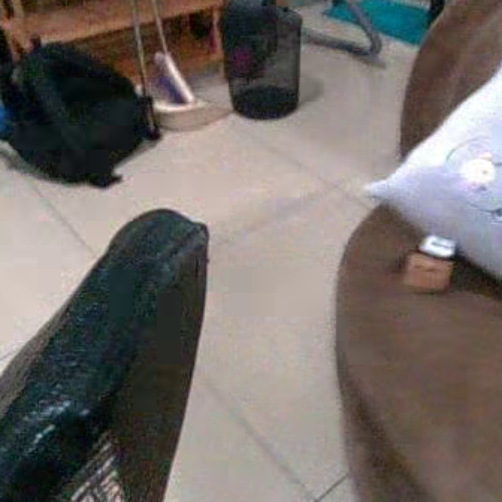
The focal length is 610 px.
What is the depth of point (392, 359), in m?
0.60
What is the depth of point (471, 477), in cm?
51.0
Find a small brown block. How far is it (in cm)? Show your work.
Location: (429, 272)
Edges: (405, 268), (450, 279)
Apparent size = sqrt((450 - 405)^2 + (279 - 268)^2) = 46 px
True size ≈ 4.7 cm
Depth = focal length * true size / apparent size = 610 * 4.7 / 46 = 62.3 cm
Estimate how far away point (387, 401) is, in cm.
58.0
